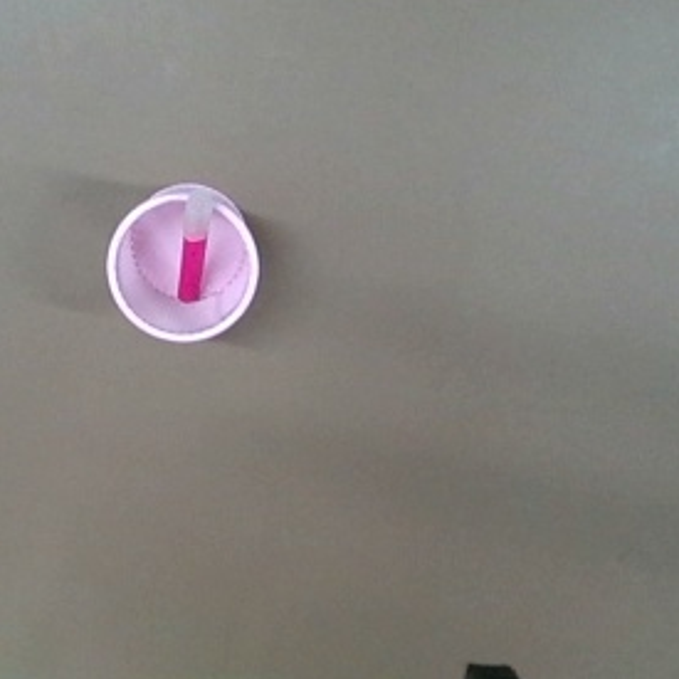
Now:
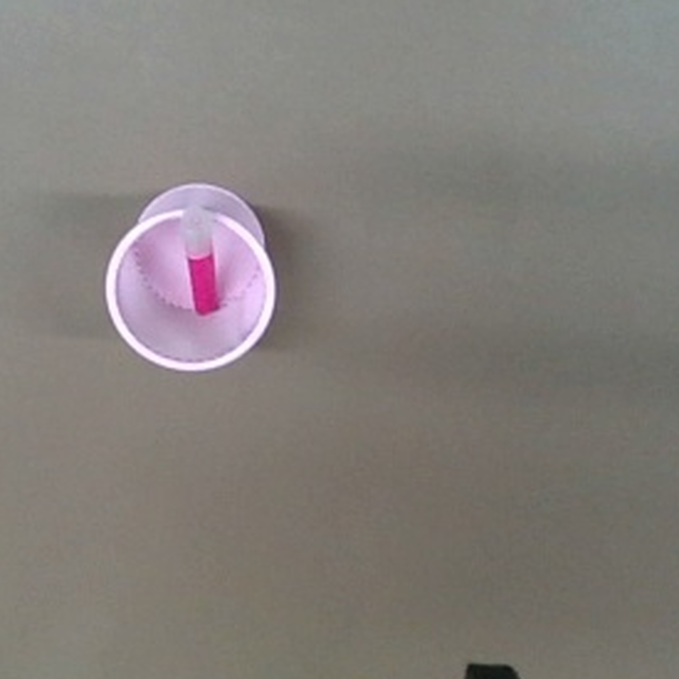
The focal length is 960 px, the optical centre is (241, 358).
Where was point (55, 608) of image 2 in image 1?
[0, 565]
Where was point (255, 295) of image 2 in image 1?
[235, 289]
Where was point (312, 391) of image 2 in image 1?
[271, 389]
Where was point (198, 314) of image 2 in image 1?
[181, 301]
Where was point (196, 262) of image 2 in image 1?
[191, 245]
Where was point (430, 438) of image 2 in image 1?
[372, 448]
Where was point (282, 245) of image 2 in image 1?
[266, 250]
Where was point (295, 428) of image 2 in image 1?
[250, 422]
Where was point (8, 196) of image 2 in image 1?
[25, 168]
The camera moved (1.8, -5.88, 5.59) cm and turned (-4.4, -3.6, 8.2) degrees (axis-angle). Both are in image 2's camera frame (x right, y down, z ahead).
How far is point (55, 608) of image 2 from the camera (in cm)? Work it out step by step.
Same point in image 1: (0, 565)
Lens distortion: small
With the camera's turn undone = (0, 565) rotated by (4.4, 3.6, -8.2) degrees = (92, 514)
Disparity in y = 514 − 608 = -94 px
Pixels from centre = 514 − 358 = 156 px
Depth = (focal length × move down − pixels from centre × move ahead) / disparity = (960 × (-5.88) − 156 × 5.59) / (-94) = (-5644.8 − 872.04) / (-94) = -6516.84 / (-94) = 69.3 cm
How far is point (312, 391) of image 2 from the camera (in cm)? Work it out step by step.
Same point in image 1: (271, 389)
Lens distortion: small
With the camera's turn undone = (271, 389) rotated by (4.4, 3.6, -8.2) degrees = (330, 306)
Disparity in y = 306 − 391 = -85 px
Pixels from centre = 306 − 358 = -52 px
Depth = (focal length × move down − pixels from centre × move ahead) / disparity = (960 × (-5.88) − (-52) × 5.59) / (-85) = (-5644.8 − (-290.68)) / (-85) = -5354.12 / (-85) = 63.0 cm
